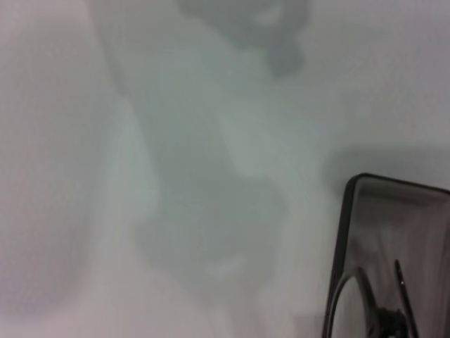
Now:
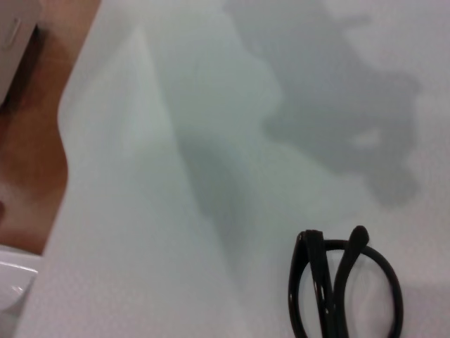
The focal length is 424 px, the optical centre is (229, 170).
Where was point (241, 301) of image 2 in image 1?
[105, 172]
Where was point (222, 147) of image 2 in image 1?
[88, 40]
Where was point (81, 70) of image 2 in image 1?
out of view
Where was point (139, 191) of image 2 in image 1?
[13, 81]
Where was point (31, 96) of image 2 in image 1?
out of view
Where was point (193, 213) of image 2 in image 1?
[63, 101]
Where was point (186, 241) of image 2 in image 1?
[58, 125]
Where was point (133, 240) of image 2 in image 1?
[11, 124]
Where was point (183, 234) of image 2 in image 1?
[55, 119]
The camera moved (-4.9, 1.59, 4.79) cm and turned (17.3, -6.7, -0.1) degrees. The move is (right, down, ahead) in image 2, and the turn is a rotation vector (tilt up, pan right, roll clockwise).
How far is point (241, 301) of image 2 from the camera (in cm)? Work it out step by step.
In image 1: (105, 172)
Lens distortion: small
Without the rotation = (105, 172) rotated by (-17.3, 6.7, 0.1) degrees = (153, 302)
Shift in x = 153 − 241 = -88 px
Pixels from centre = 153 − 229 = -76 px
Depth = (focal length × move right − pixels from centre × move ahead) ÷ shift = (424 × (-4.9) − (-76) × 4.79) ÷ (-88) = (-2077.6 − (-364.04)) ÷ (-88) = -1713.56 ÷ (-88) = 19.5 cm
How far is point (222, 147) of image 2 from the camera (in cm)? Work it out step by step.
In image 1: (88, 40)
Lens distortion: small
Without the rotation = (88, 40) rotated by (-17.3, 6.7, 0.1) degrees = (146, 174)
Shift in x = 146 − 222 = -76 px
Pixels from centre = 146 − 229 = -83 px
Depth = (focal length × move right − pixels from centre × move ahead) ÷ shift = (424 × (-4.9) − (-83) × 4.79) ÷ (-76) = (-2077.6 − (-397.57)) ÷ (-76) = -1680.03 ÷ (-76) = 22.1 cm
